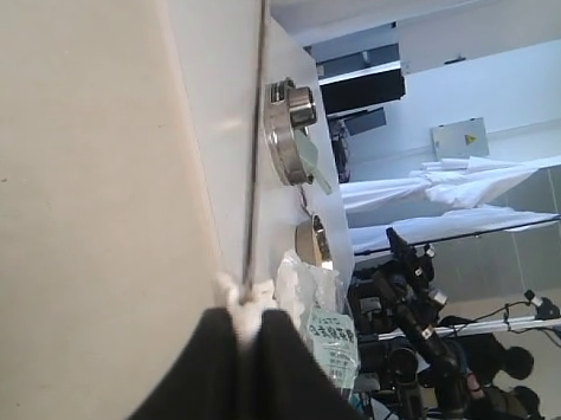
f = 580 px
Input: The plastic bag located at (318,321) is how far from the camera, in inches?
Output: 34.0in
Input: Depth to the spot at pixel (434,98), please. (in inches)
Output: 206.2in
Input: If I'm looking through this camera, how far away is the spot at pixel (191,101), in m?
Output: 0.660m
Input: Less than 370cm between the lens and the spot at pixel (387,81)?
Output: No
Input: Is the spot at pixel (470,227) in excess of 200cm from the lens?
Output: Yes
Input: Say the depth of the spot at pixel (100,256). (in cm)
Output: 41.5cm
